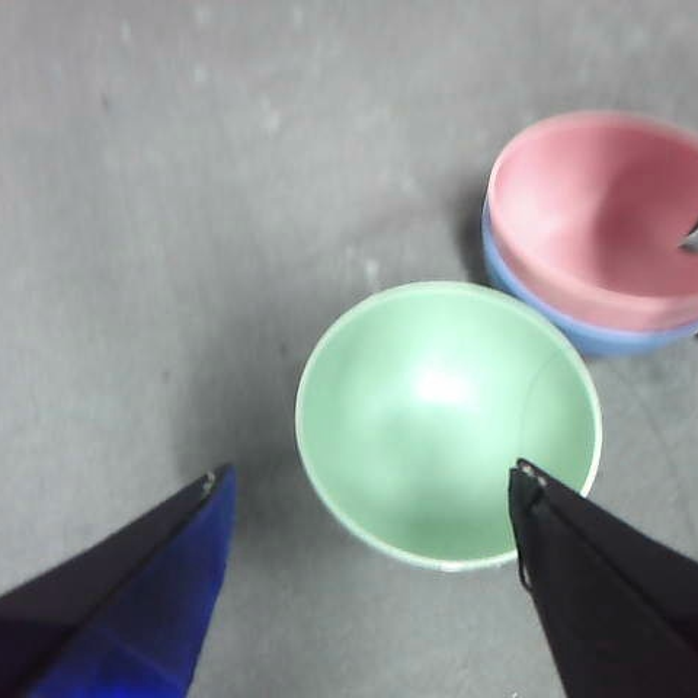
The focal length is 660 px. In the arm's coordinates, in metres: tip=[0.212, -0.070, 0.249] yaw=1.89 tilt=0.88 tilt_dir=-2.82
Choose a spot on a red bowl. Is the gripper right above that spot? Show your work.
Red bowl: at (618, 210)
Where the gripper would land: (375, 637)
Offset right in the image ≈ 0.162 m
Offset up in the image ≈ 0.257 m
Image right, in the arm's axes = (cos(yaw), sin(yaw)) = (cos(1.89), sin(1.89)) = (-0.314, 0.949)
Image up, in the arm's axes = (-sin(yaw), cos(yaw)) = (-0.949, -0.314)
Move = offset right × image right + offset up × image up = 0.162 × (-0.314, 0.949) + 0.257 × (-0.949, -0.314) = (-0.295, 0.073) m
Goal = tip + move = (0.212, -0.070) + (-0.295, 0.073) = (-0.083, 0.003) m
Length of the move = √((-0.295)² + 0.073²) = 0.304 m
Lined up (within 0.02 m)? 0.304 ≥ 0.02, so no
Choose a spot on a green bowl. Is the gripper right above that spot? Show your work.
Green bowl: at (445, 416)
Where the gripper would land: (375, 637)
Offset right in the image ≈ 0.042 m
Offset up in the image ≈ 0.117 m
Image right, in the arm's axes = (cos(yaw), sin(yaw)) = (cos(1.89), sin(1.89)) = (-0.314, 0.949)
Image up, in the arm's axes = (-sin(yaw), cos(yaw)) = (-0.949, -0.314)
Move = offset right × image right + offset up × image up = 0.042 × (-0.314, 0.949) + 0.117 × (-0.949, -0.314) = (-0.124, 0.003) m
Goal = tip + move = (0.212, -0.070) + (-0.124, 0.003) = (0.088, -0.067) m
Length of the move = √((-0.124)² + 0.003²) = 0.124 m
Lined up (within 0.02 m)? 0.124 ≥ 0.02, so no
